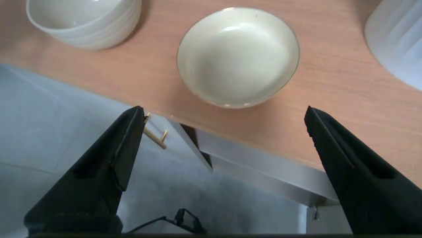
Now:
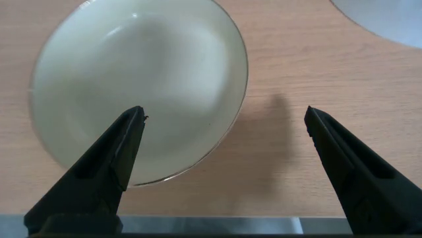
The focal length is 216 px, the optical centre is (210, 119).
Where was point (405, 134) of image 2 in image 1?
[387, 137]
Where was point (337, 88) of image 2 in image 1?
[351, 98]
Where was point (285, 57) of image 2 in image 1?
[324, 71]
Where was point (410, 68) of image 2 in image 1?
[407, 100]
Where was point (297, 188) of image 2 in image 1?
[304, 146]
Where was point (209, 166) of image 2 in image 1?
[255, 117]
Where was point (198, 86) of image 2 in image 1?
[263, 74]
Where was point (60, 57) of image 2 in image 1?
[193, 35]
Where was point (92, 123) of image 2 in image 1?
[197, 74]
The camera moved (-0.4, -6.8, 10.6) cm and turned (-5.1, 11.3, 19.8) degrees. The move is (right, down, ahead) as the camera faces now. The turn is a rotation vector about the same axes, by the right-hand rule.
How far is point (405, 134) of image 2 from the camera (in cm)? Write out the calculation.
Same point in image 1: (387, 137)
Lens distortion: small
Without the rotation = (387, 137) rotated by (5.1, -11.3, -19.8) degrees = (320, 70)
Disparity in x = 320 - 405 = -85 px
Pixels from centre = 320 - 210 = 110 px
Depth = (focal length * move right - pixels from centre * move ahead) / disparity = (216 * (-0.4) - 110 * 10.6) / (-85) = (-86.4 - 1166) / (-85) = -1252.4 / (-85) = 14.7 cm
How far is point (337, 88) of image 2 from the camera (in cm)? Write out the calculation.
Same point in image 1: (351, 98)
Lens distortion: small
Without the rotation = (351, 98) rotated by (5.1, -11.3, -19.8) degrees = (283, 45)
Disparity in x = 283 - 337 = -54 px
Pixels from centre = 283 - 210 = 73 px
Depth = (focal length * move right - pixels from centre * move ahead) / disparity = (216 * (-0.4) - 73 * 10.6) / (-54) = (-86.4 - 773.8) / (-54) = -860.2 / (-54) = 15.9 cm
